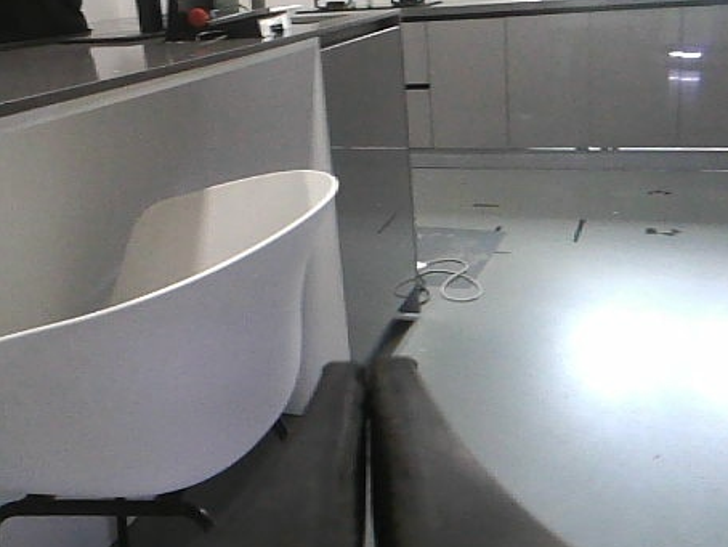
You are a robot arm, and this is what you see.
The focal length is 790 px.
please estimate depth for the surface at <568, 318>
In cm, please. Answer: Around 241 cm.
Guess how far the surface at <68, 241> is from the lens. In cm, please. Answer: Around 112 cm.
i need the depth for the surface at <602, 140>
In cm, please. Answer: Around 397 cm.
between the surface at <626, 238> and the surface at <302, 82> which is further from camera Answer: The surface at <626, 238>.
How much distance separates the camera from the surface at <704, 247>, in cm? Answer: Around 286 cm.
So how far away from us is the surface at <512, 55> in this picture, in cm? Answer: Around 394 cm.
